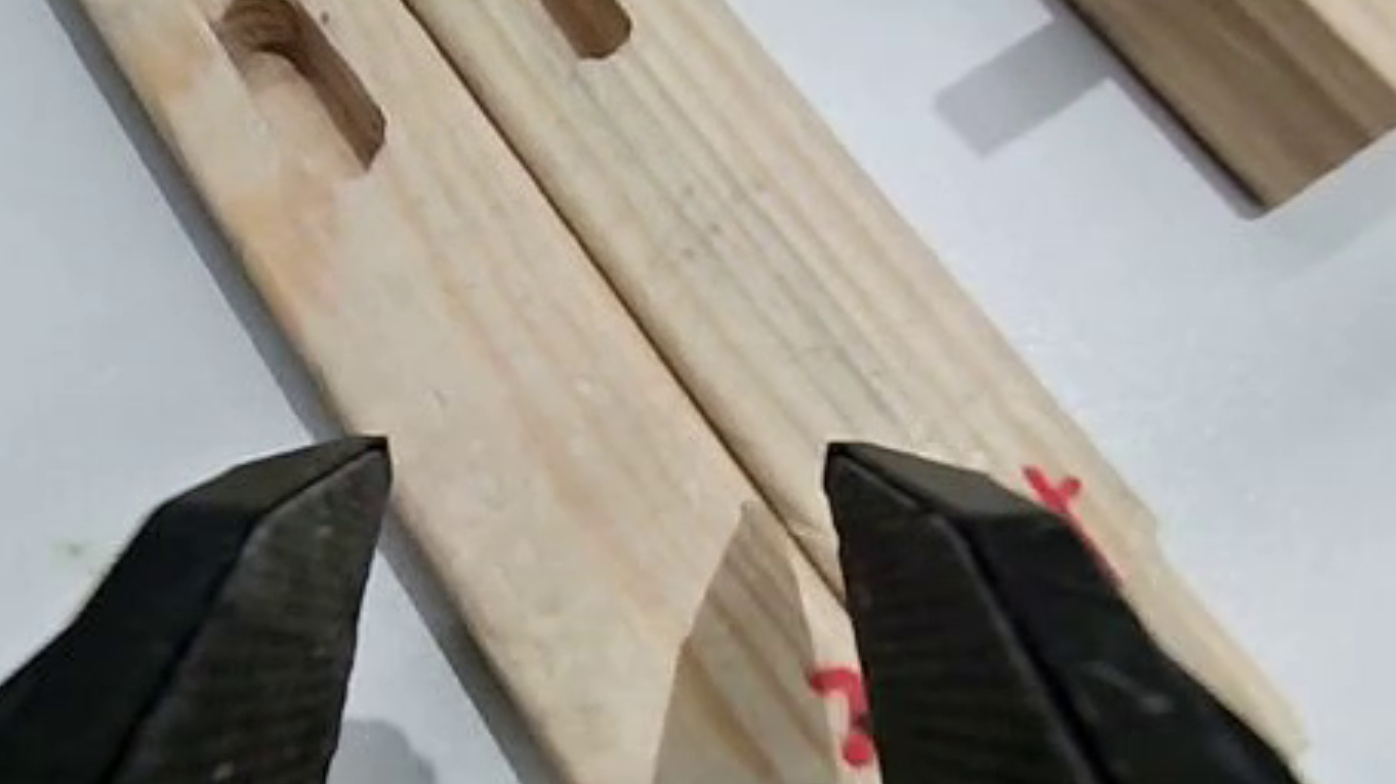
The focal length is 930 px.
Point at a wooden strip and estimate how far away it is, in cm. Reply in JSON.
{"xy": [647, 607], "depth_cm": 10.7}
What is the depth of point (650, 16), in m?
0.128
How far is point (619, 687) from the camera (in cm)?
10.4
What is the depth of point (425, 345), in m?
0.115
